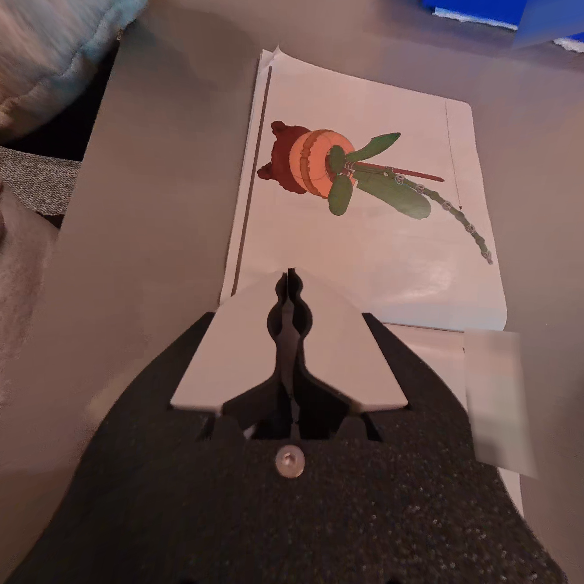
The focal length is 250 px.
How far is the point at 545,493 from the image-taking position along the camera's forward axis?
13.8 centimetres

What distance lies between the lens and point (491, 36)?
241 mm

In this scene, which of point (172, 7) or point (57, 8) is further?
point (172, 7)

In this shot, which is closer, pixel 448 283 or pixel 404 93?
pixel 448 283

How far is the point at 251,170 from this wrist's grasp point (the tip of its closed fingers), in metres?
0.077

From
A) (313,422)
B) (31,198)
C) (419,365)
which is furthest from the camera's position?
(31,198)

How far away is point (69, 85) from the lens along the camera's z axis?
181 millimetres

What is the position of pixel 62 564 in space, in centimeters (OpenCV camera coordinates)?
(-3.5, 4.2, 3.8)

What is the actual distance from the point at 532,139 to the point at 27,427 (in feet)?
1.293

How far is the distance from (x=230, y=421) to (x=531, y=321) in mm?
207

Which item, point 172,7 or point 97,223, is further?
point 172,7

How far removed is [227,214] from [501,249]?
0.194m

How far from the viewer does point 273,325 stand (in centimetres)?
9.6

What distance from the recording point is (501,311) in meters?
0.163

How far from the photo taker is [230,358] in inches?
2.97

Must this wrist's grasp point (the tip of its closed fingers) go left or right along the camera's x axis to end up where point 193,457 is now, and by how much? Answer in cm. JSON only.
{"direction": "left", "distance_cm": 1.9}

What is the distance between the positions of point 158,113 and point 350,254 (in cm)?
15.8

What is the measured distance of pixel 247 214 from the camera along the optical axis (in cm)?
15.3

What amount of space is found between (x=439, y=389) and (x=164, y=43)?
0.271m

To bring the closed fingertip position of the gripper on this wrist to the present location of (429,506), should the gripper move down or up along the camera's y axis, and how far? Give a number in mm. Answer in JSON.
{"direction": "down", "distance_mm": 49}

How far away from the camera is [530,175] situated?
201mm

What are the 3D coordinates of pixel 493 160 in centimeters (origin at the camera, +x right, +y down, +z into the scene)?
(16.4, -10.7, 19.9)

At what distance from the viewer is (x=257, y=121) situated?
17.3cm

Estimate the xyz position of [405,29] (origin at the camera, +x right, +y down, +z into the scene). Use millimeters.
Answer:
(103, -239, 224)

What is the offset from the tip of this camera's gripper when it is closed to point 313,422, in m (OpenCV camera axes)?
(0.013, 0.079, -0.014)

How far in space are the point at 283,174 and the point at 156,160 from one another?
0.262ft

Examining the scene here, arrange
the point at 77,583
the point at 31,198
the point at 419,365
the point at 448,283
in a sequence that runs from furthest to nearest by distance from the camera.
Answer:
the point at 31,198, the point at 448,283, the point at 419,365, the point at 77,583
